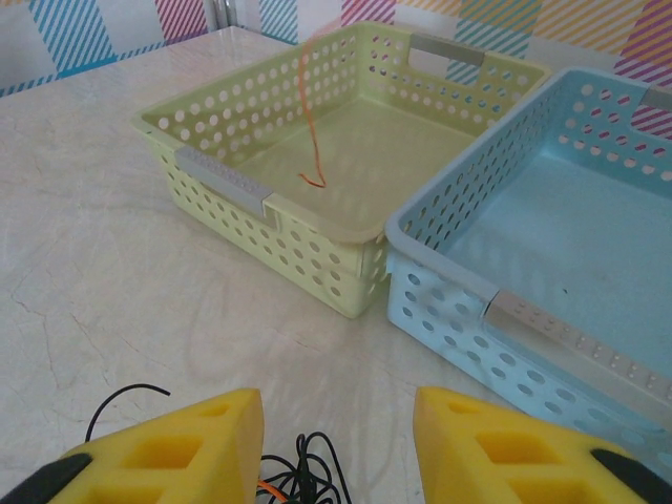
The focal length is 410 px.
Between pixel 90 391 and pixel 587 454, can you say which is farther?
pixel 90 391

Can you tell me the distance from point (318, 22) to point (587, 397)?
1.982 ft

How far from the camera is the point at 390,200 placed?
35.2cm

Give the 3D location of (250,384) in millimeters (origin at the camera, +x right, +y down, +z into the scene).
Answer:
(-47, 76, 238)

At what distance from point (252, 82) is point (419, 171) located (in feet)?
0.556

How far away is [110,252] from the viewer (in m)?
0.312

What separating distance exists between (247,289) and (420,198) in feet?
0.446

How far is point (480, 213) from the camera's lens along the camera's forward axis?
335mm

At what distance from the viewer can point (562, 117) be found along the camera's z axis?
0.378m

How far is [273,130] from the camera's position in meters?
0.405

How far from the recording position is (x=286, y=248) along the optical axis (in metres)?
0.262

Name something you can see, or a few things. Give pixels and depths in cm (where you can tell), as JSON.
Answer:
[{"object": "yellow-green basket", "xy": [158, 128]}, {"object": "blue basket", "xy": [452, 305], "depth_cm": 21.0}]

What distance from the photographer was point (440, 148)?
0.411m

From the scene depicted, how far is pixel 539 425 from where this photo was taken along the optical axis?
0.231ft

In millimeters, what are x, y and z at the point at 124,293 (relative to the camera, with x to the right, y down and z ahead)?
(-143, 28, 285)

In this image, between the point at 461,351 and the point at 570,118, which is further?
the point at 570,118

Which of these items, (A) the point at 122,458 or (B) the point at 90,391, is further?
(B) the point at 90,391

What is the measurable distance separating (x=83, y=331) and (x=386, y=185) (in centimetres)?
25.8
